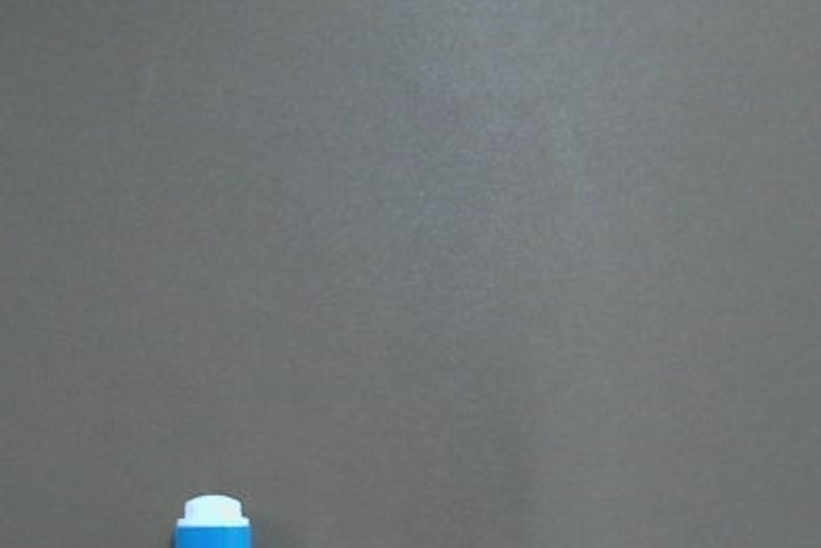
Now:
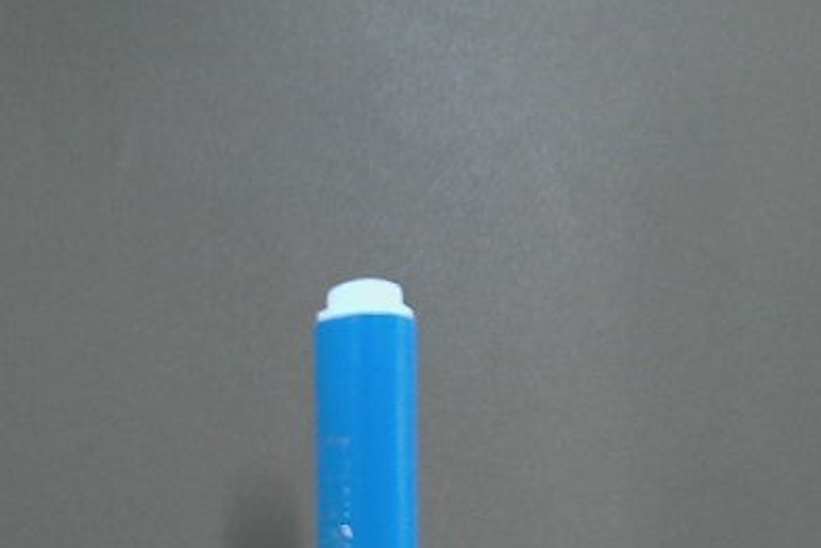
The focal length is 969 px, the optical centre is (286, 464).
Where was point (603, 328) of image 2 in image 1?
[609, 292]
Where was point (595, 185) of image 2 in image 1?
[610, 152]
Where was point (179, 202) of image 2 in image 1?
[198, 139]
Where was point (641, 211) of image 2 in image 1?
[654, 179]
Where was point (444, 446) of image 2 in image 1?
[443, 397]
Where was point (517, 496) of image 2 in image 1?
[512, 452]
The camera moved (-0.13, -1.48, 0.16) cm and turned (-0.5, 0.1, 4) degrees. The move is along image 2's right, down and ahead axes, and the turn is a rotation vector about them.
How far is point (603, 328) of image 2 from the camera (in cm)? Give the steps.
Same point in image 1: (609, 292)
Lens distortion: small
Without the rotation = (609, 292) rotated by (0.5, -0.1, -4) degrees = (595, 261)
Shift in y = 261 − 328 = -67 px
Pixels from centre = 261 − 464 = -203 px
Depth = (focal length × move down − pixels from centre × move ahead) ÷ shift = (969 × (-1.48) − (-203) × 0.16) ÷ (-67) = (-1434.12 − (-32.48)) ÷ (-67) = -1401.64 ÷ (-67) = 20.9 cm
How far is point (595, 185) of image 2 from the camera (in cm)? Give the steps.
Same point in image 1: (610, 152)
Lens distortion: small
Without the rotation = (610, 152) rotated by (0.5, -0.1, -4) degrees = (586, 121)
Shift in y = 121 − 185 = -64 px
Pixels from centre = 121 − 464 = -343 px
Depth = (focal length × move down − pixels from centre × move ahead) ÷ shift = (969 × (-1.48) − (-343) × 0.16) ÷ (-64) = (-1434.12 − (-54.88)) ÷ (-64) = -1379.24 ÷ (-64) = 21.6 cm
